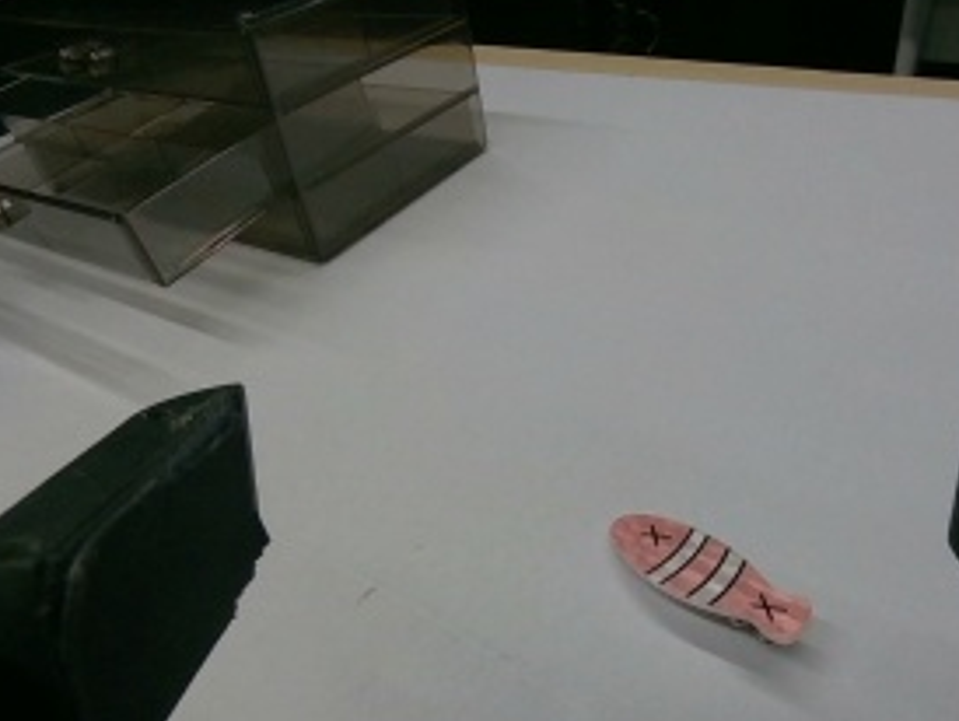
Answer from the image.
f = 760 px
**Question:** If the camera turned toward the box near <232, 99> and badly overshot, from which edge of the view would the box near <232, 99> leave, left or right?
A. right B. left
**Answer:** A

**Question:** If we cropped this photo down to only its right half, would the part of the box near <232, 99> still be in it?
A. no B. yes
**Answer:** A

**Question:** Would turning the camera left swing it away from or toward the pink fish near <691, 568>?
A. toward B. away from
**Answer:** B

